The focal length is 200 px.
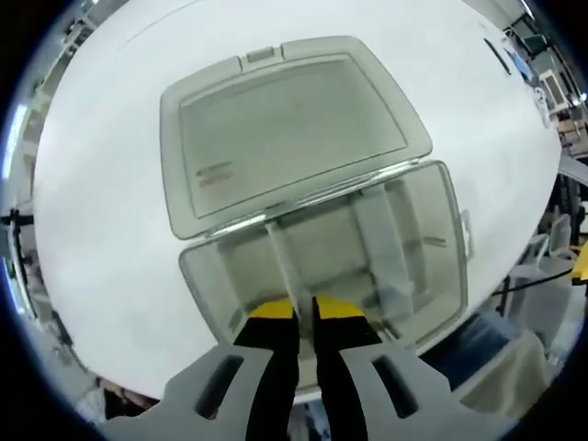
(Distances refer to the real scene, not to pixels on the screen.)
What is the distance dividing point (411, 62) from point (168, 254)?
0.303m

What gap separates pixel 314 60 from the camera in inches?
4.60

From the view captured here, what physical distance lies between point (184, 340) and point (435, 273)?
0.231 metres

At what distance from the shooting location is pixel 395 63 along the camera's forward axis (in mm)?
139

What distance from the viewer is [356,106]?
0.117 metres

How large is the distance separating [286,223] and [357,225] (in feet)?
0.168

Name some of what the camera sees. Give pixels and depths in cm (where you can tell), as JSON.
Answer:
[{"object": "white table", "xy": [101, 230]}, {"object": "open compartment box", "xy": [418, 276], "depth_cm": 13.8}]

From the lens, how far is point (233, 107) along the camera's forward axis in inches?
4.47

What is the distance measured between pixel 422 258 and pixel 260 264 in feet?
0.423

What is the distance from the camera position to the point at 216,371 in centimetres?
4.6

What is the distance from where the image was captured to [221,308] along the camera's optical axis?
0.344 feet

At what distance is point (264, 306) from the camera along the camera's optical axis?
9.5cm

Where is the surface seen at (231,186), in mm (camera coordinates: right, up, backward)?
(-41, 16, -109)

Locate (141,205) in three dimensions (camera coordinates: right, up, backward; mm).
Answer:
(-140, 7, -127)

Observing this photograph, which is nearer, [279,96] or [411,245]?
[279,96]

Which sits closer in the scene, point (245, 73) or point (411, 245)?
point (245, 73)

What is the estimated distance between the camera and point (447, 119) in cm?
14.2
